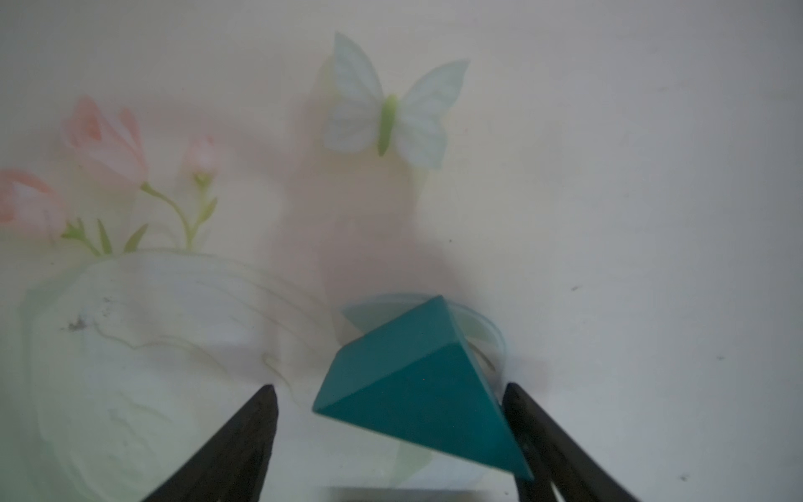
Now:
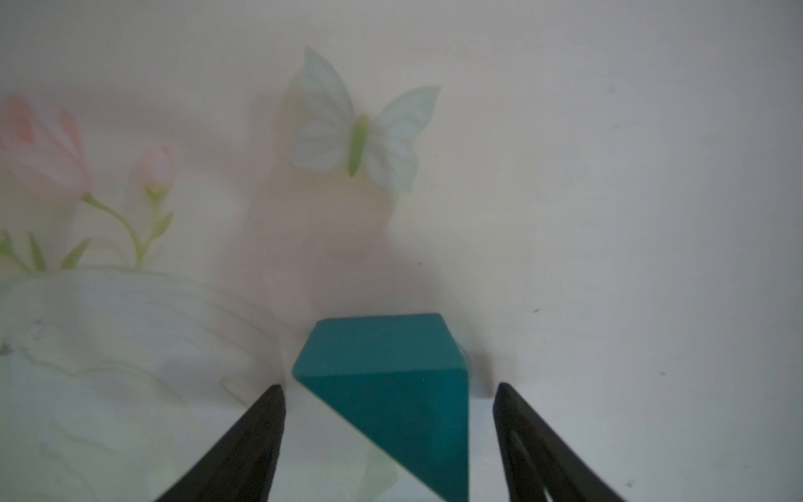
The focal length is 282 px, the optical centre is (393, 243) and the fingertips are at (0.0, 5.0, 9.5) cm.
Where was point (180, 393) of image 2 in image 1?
[227, 368]
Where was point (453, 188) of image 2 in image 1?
[482, 163]
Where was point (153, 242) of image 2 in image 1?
[200, 226]
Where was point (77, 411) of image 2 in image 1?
[140, 382]
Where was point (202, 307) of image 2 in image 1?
[246, 286]
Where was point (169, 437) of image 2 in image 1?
[217, 409]
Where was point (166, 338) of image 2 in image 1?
[214, 315]
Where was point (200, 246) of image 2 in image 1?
[242, 229]
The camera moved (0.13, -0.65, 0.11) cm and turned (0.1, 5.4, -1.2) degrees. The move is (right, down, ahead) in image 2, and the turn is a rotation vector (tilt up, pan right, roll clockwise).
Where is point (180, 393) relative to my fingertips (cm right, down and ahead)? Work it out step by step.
Same point in image 1: (227, 368)
Lens distortion: small
Without the rotation = (227, 368) rotated by (-0.1, -5.4, 1.2) degrees = (186, 373)
Shift in y = 373 - 393 = -20 px
Pixels from centre = 373 - 243 = 130 px
Depth = (focal length * move down - pixels from centre * move ahead) / shift = (282 * (-0.65) - 130 * 0.11) / (-20) = (-183.3 - 14.3) / (-20) = -197.6 / (-20) = 9.9 cm
Right of the camera ≈ -7.4 cm
Down from the camera ≈ 4.9 cm
From the fingertips = (right, down, depth) - fingertips = (-7.4, 4.9, 9.9) - (0.0, 5.0, 9.5) = (-7.4, -0.1, 0.4) cm
If I closed now, would that point be between the fingertips? no
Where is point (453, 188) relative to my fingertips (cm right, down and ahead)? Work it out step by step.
Same point in image 1: (482, 163)
Lens distortion: small
Without the rotation = (482, 163) rotated by (-0.1, -5.4, 1.2) degrees = (455, 167)
Shift in y = 167 - 188 = -21 px
Pixels from centre = 167 - 243 = -76 px
Depth = (focal length * move down - pixels from centre * move ahead) / shift = (282 * (-0.65) - (-76) * 0.11) / (-21) = (-183.3 - (-8.36)) / (-21) = -174.94 / (-21) = 8.3 cm
Right of the camera = (x - centre x) * depth / focal length = (453 - 393) * 8.3 / 282 = 1.8 cm
Down from the camera = (y - centre y) * depth / focal length = (188 - 243) * 8.3 / 282 = -1.6 cm
From the fingertips = (right, down, depth) - fingertips = (1.8, -1.6, 8.3) - (0.0, 5.0, 9.5) = (1.8, -6.6, -1.2) cm
If I closed now, would that point be between the fingertips? no
